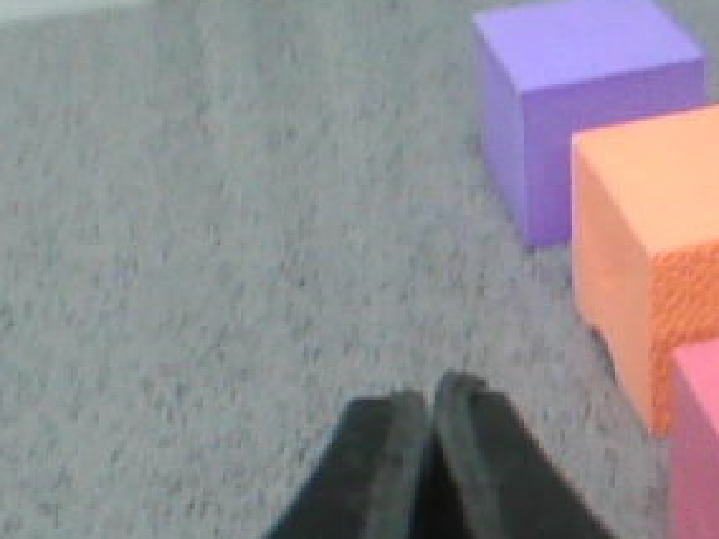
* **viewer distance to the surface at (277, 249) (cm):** 42.8
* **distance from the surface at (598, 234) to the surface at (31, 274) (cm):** 20.1
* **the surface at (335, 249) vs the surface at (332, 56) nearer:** surface at (335, 249)
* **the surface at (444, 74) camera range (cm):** 51.7
